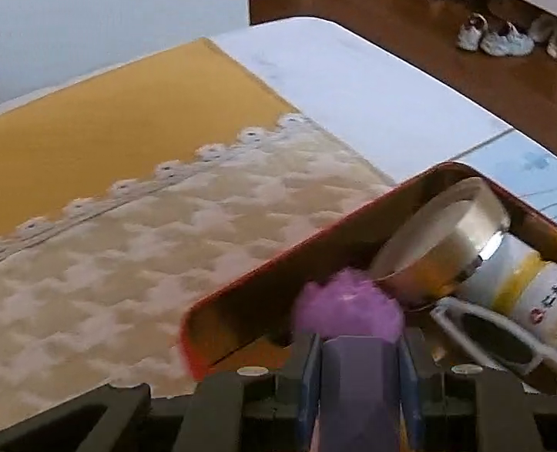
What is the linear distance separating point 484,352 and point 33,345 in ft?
0.795

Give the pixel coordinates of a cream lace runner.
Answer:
(17,309)

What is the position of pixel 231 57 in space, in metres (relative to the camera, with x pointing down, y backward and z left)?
(-0.155, -0.517, 0.046)

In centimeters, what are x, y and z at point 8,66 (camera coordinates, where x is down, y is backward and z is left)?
(-32.3, -108.5, 57.4)

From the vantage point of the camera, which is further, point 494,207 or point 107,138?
point 107,138

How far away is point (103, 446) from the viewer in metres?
0.077

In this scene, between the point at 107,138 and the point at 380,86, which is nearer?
the point at 107,138

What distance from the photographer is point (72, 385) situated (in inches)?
11.32

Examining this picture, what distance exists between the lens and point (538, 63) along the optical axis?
1933 mm

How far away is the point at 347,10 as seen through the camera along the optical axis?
2284 mm

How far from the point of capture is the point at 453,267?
0.254 metres

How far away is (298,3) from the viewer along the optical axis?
2361 millimetres

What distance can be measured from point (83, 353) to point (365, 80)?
325mm

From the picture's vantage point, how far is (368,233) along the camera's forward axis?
293 millimetres

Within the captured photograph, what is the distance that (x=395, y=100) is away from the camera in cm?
46.4

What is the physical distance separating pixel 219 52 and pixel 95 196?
0.209 metres

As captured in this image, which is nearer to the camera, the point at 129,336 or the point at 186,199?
the point at 129,336

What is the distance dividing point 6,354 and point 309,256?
185 millimetres

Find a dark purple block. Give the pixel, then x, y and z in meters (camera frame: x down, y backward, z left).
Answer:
(355,417), at (0.041, -0.116, -0.015)

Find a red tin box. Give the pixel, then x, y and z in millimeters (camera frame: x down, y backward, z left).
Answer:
[286, 265], at (18, -266, -3)
